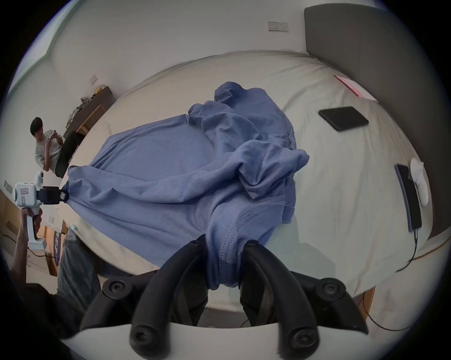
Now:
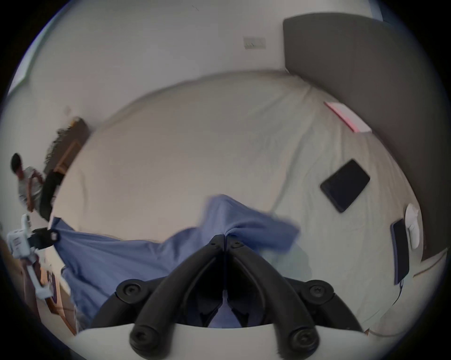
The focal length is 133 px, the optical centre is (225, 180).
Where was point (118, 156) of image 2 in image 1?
[148, 102]
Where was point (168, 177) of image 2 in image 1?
[193, 103]
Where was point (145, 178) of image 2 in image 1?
[173, 107]
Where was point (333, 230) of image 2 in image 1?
[331, 139]
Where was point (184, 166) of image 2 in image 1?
[207, 97]
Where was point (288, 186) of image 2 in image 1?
[290, 107]
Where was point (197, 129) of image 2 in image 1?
[220, 80]
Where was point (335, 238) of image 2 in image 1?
[334, 145]
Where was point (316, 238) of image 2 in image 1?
[315, 139]
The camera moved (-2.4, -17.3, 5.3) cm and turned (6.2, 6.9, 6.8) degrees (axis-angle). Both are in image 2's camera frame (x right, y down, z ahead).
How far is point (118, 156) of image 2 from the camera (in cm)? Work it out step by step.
Same point in image 1: (148, 102)
Lens distortion: too large to triangulate
Estimated depth ≈ 43.6 cm
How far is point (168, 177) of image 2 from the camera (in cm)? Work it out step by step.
Same point in image 1: (193, 103)
Lens distortion: too large to triangulate
Estimated depth ≈ 31.2 cm
